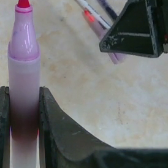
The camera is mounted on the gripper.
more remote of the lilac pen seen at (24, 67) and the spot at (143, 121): spot at (143, 121)
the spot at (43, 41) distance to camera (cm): 40.5
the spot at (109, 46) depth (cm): 32.9
